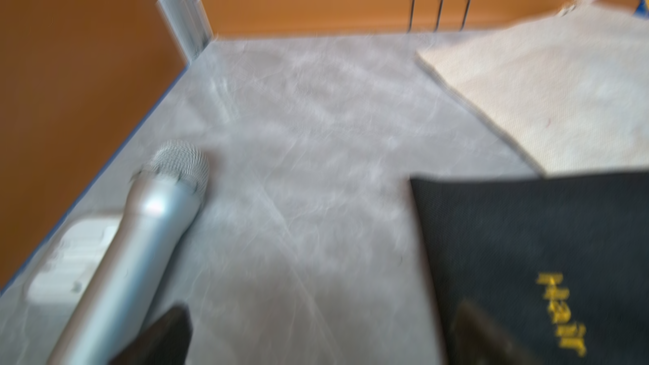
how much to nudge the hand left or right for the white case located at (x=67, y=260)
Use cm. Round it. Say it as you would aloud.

left by seventeen centimetres

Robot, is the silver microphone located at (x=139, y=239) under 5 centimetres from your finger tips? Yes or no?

no

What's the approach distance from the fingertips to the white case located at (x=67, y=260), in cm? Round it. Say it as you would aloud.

seven centimetres

